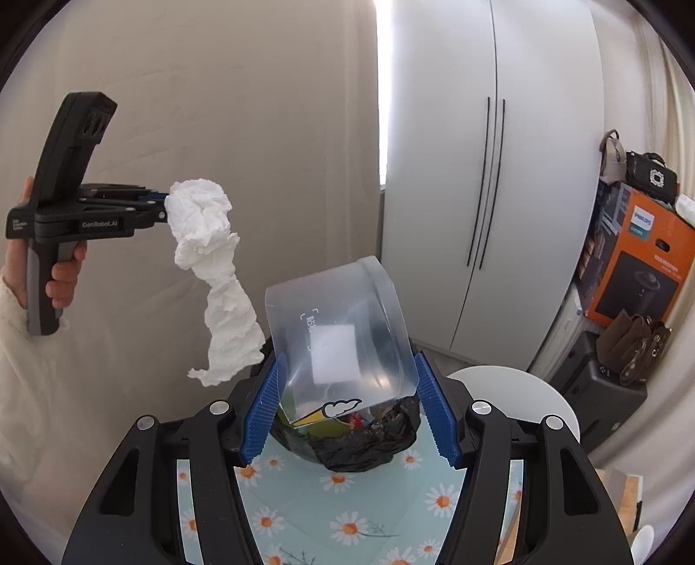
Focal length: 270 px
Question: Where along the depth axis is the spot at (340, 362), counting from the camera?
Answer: Roughly 4.1 inches

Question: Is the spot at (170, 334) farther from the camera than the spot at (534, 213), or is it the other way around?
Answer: The spot at (534, 213)

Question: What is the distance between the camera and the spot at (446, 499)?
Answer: Roughly 12.5 inches

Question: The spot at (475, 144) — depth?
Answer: Roughly 35.6 inches

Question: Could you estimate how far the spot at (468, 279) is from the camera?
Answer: Roughly 48.2 inches

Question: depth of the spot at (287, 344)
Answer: Roughly 4.4 inches

